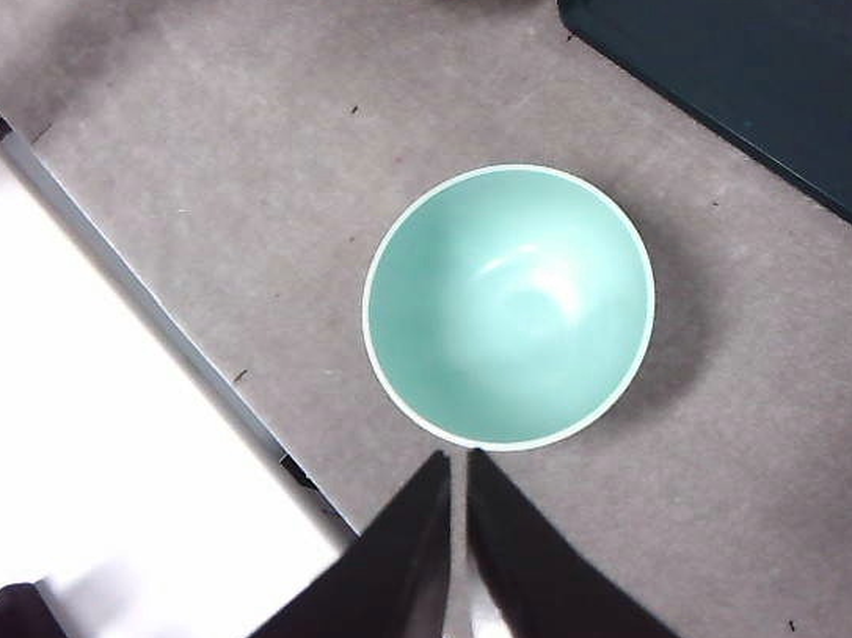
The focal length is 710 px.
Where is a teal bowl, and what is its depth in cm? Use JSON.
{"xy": [510, 290], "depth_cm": 33.3}
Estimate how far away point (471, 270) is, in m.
0.332
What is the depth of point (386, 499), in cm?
33.1
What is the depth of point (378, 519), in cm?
9.6
